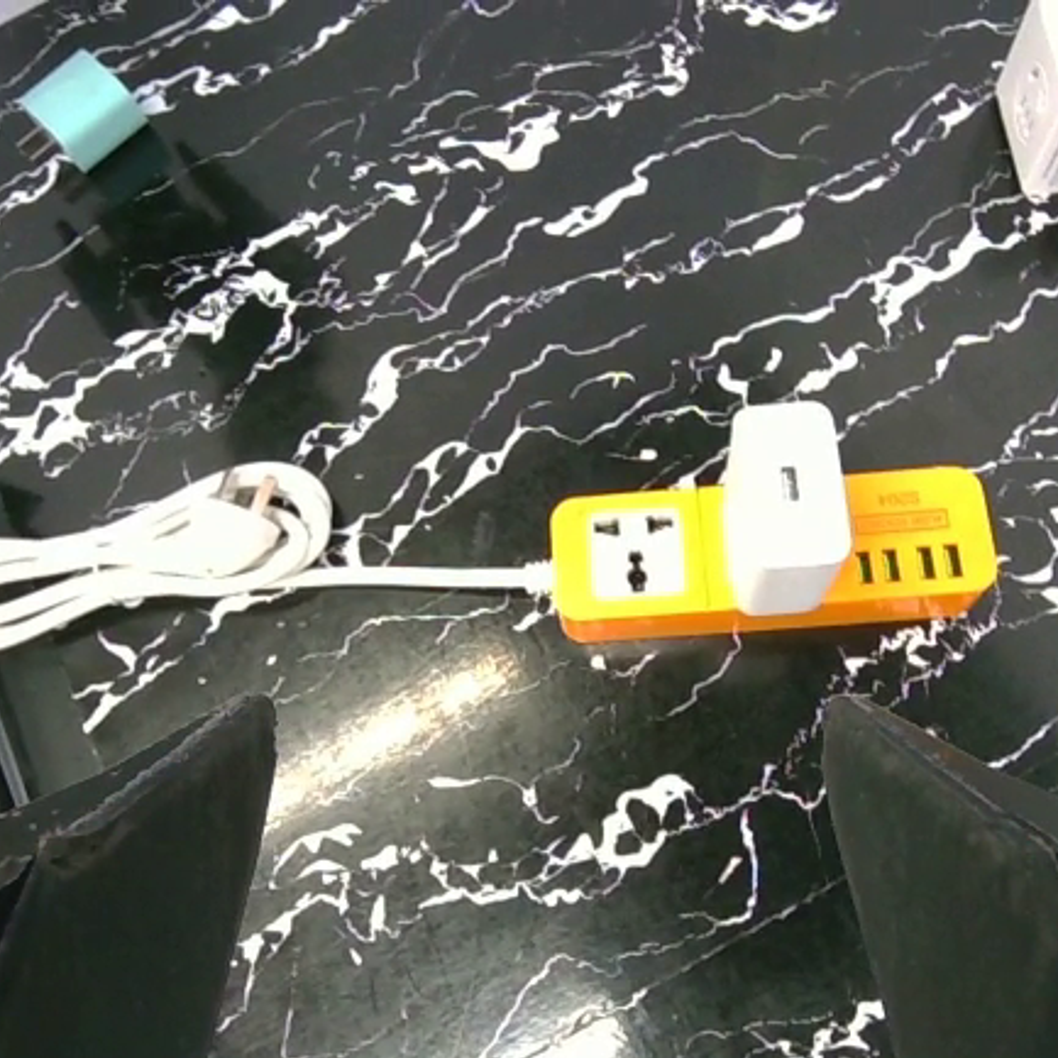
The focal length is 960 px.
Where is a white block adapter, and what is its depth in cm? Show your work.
Pixel: (785, 509)
Edges: (773, 403), (796, 612)
Span in pixels = √((796 − 773)² + (612 − 403)²) = 210 px
Actual span ≈ 6.9 cm
Distance = focal length × actual span ÷ span in pixels = 960 × 6.9 ÷ 210 = 31.5 cm
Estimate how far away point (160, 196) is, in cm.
46.9
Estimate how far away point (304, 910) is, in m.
0.359
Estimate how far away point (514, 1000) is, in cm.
34.2
